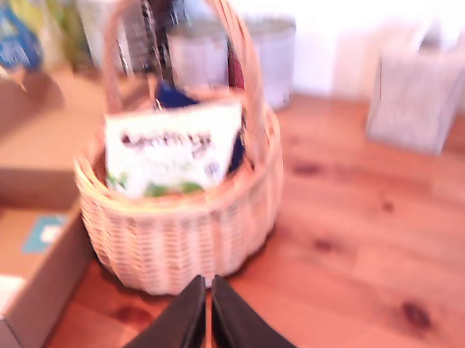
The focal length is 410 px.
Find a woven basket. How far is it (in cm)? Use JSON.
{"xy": [156, 242], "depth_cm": 34.2}
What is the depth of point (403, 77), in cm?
50.6
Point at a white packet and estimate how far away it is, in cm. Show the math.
Pixel: (175, 150)
Endpoints: (106, 158), (233, 143)
Size in the image = √((233 − 106)² + (158 − 143)²) = 128 px
Real size ≈ 10.7 cm
Distance = focal length × real size ÷ size in the image = 410 × 10.7 ÷ 128 = 34.3 cm
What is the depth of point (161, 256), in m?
0.352
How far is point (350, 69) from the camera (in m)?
0.660
